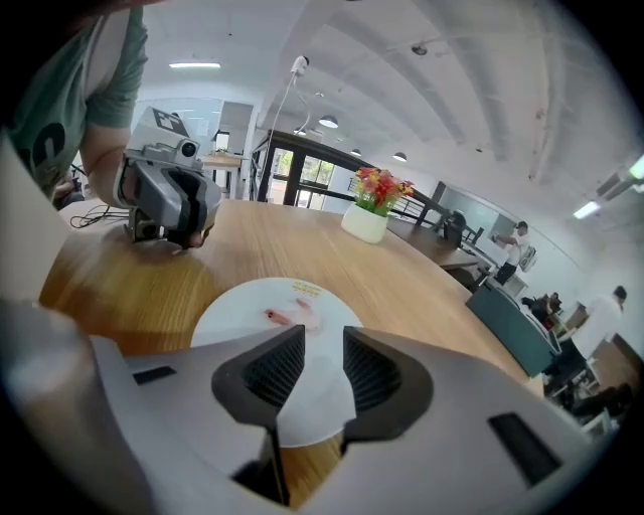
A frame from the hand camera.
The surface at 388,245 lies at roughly 43.2 cm from the camera.
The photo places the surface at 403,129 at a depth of 437.4 cm.
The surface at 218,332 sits 10.6 cm from the camera.
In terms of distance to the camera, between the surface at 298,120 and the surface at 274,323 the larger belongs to the surface at 298,120.
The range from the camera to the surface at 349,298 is 20.0 cm.
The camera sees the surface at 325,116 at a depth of 319.2 cm.
